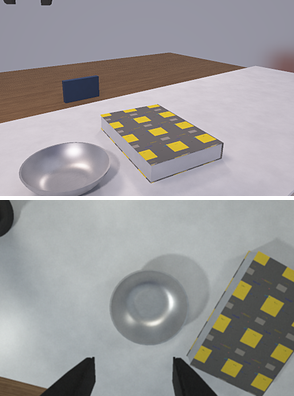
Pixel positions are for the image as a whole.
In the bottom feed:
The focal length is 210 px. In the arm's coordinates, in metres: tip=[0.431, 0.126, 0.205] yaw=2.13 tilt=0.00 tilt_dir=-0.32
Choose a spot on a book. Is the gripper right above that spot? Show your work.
Book: at (257, 323)
Spot straight below the gripper: (142, 287)
Gap right in the image ≈ 0.212 m
Gap up in the image ≈ -0.061 m
Image right, in the arm's axes = (cos(yaw), sin(yaw)) = (cos(2.13), sin(2.13)) = (-0.531, 0.848)
Image up, in the arm's axes = (-sin(yaw), cos(yaw)) = (-0.848, -0.531)
Move = gap right × image right + gap up × image up = 0.212 × (-0.531, 0.848) + (-0.061) × (-0.848, -0.531) = (-0.061, 0.212) m
New position = tip + move = (0.431, 0.126) + (-0.061, 0.212) = (0.370, 0.338) m
Length of the move = √((-0.061)² + 0.212²) = 0.221 m
Lined up (within 0.02 m)? 0.221 ≥ 0.02, so no
